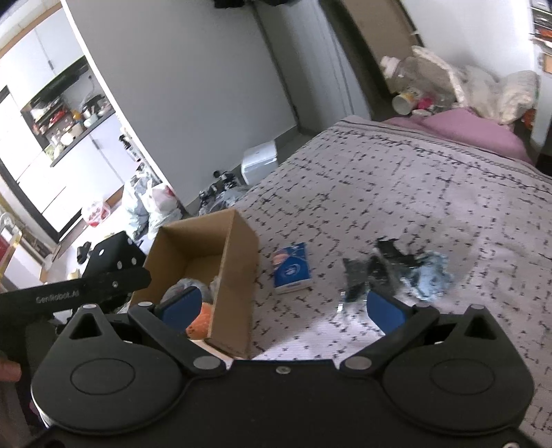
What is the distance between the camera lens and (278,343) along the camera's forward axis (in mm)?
307

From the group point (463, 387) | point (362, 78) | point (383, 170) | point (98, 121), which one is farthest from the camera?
point (98, 121)

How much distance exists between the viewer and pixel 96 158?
1880mm

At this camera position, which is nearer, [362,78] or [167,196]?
[362,78]

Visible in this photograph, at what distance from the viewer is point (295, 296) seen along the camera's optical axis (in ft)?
1.136

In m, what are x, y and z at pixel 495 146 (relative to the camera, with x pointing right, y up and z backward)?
(0.442, 0.170, -0.381)

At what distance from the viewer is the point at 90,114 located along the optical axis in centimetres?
175.4

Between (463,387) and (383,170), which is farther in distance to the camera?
(383,170)

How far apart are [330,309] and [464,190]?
29.2 cm

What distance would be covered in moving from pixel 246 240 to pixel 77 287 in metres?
0.262

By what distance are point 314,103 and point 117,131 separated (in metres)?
1.790

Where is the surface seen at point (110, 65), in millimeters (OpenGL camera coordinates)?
(-818, 767, -829)

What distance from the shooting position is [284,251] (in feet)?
1.266

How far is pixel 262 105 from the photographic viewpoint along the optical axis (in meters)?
1.449

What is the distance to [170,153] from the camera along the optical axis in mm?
1237

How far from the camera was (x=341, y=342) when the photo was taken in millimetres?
276

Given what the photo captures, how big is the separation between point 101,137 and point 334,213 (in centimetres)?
238.0

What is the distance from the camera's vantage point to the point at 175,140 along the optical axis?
1226 millimetres

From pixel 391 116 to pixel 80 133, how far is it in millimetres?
2468

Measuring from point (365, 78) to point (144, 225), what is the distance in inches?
58.78

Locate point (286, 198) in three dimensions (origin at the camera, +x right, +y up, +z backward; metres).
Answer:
(0.006, 0.056, -0.493)

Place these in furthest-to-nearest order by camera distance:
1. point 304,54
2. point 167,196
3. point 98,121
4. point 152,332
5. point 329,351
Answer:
point 98,121
point 167,196
point 304,54
point 329,351
point 152,332
